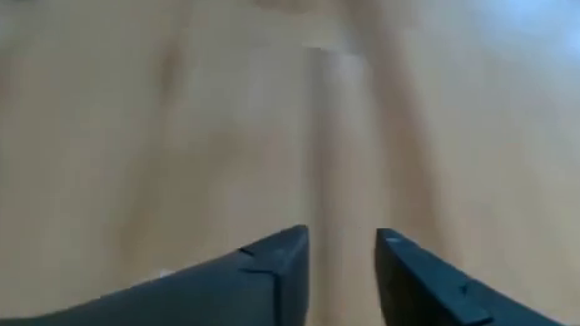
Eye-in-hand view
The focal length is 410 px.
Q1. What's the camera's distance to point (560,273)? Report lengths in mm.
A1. about 244 mm

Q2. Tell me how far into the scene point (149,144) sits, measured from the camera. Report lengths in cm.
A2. about 24.4 cm

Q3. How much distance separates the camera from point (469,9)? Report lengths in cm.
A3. about 39.6 cm

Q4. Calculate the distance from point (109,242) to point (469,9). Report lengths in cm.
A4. about 37.8 cm

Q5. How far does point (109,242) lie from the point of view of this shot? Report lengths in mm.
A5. about 207 mm

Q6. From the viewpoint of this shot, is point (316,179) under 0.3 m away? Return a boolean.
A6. true

